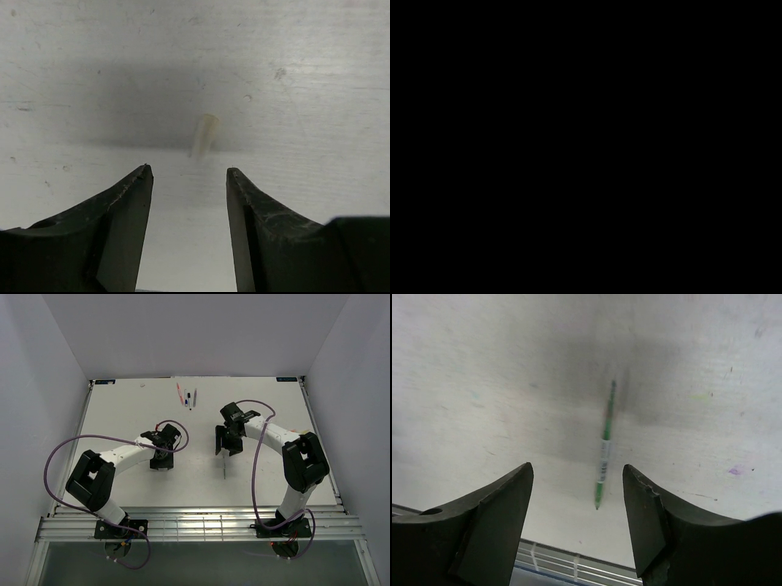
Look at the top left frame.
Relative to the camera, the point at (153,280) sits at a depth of 25.0 centimetres.
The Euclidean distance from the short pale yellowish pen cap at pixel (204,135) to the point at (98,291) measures 10.5 centimetres.
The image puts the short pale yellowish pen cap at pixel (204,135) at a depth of 16.6 centimetres.
